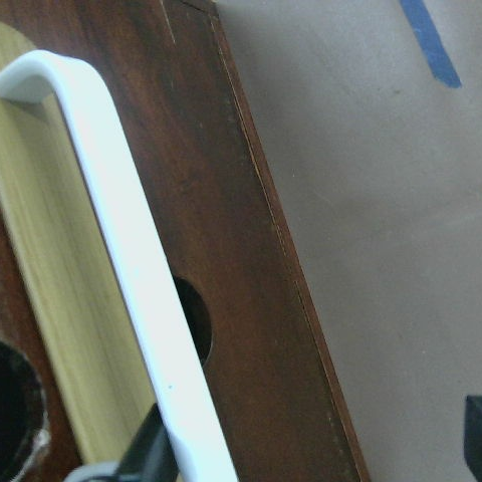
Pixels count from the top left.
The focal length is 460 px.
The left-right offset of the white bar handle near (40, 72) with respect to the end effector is 8.5 cm left.
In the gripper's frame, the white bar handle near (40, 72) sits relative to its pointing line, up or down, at 11.1 cm up.
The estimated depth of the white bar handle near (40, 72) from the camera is 13.7 cm.
